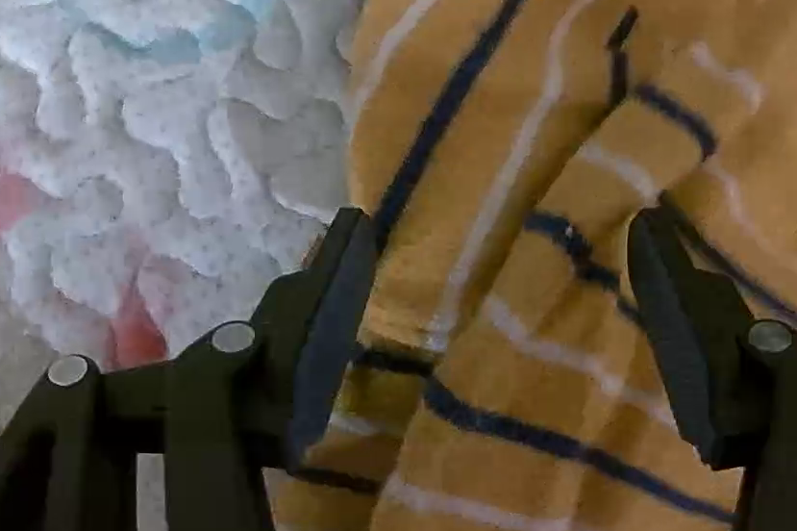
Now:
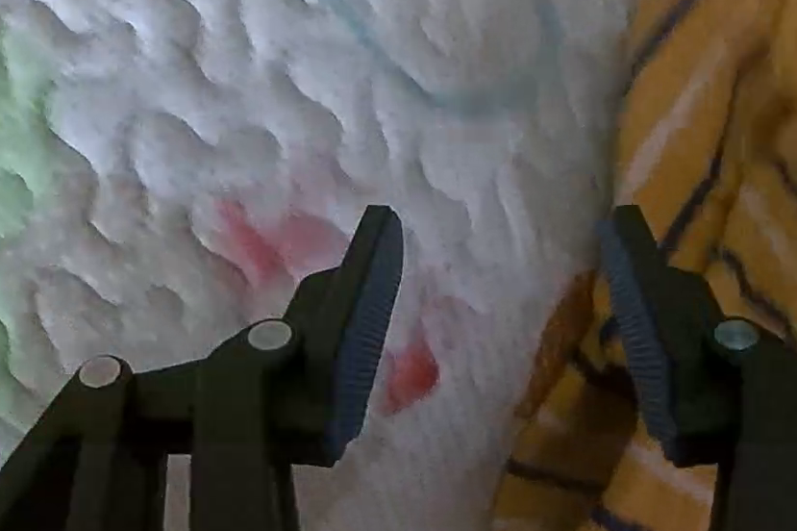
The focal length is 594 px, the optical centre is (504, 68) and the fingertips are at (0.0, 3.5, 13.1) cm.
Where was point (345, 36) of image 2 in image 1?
out of view
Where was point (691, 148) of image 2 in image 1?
[435, 44]
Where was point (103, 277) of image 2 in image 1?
out of view
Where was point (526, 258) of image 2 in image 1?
[249, 206]
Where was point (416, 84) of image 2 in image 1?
[113, 34]
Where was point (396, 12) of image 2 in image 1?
out of view
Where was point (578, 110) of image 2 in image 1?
[310, 39]
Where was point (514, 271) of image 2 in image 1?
[237, 222]
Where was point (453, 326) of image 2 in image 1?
[173, 290]
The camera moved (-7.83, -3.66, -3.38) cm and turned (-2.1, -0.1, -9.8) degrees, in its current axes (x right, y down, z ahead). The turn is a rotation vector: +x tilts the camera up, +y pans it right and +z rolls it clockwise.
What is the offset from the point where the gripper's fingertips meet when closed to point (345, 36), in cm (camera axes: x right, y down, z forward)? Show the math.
In image 1: out of view, so can't triangulate
Depth by eye: about 16.1 cm
Right of the camera = (x - centre x) * depth / focal length = (345 - 504) * 16.1 / 594 = -4.3 cm
Down from the camera = (y - centre y) * depth / focal length = (36 - 68) * 16.1 / 594 = -0.9 cm
From the fingertips = (right, down, depth) - fingertips = (-4.3, -0.9, 16.1) - (0.0, 3.5, 13.1) = (-4.3, -4.4, 3.0) cm
Between the fingers? no
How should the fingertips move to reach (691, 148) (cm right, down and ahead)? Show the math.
In image 1: (435, 44)
Lens distortion: small
Corrected for the turn = (435, 44) rotated by (2.1, 0.1, 9.8) degrees = (443, 11)
Shift in x = 443 - 691 = -248 px
Pixels from centre = 443 - 504 = -61 px
Depth = (focal length * move right - pixels from centre * move ahead) / shift = (594 * (-7.83) - (-61) * (-3.38)) / (-248) = (-4651.02 - 206.18) / (-248) = -4857.2 / (-248) = 19.6 cm
Right of the camera: about 6.4 cm
Down from the camera: about 2.7 cm
From the fingertips = (right, down, depth) - fingertips = (6.4, 2.7, 19.6) - (0.0, 3.5, 13.1) = (6.4, -0.8, 6.5) cm
Between the fingers? no
